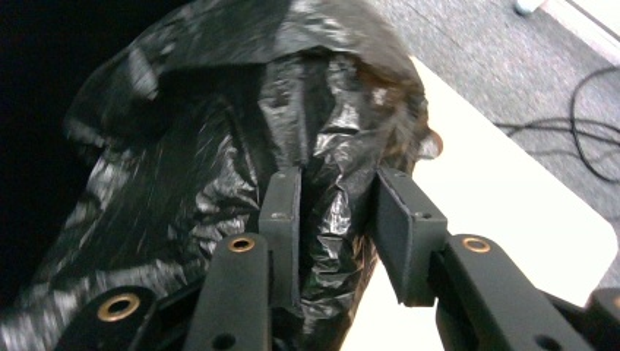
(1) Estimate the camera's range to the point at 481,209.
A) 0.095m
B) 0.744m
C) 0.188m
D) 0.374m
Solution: D
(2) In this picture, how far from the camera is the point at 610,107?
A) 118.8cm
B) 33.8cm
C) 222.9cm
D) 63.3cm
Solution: A
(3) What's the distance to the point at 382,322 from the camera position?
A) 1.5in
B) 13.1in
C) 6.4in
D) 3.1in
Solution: B
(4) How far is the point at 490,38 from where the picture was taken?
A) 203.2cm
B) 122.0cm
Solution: B
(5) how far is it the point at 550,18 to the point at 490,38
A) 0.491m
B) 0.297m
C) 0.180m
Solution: B
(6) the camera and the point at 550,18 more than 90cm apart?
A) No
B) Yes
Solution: B
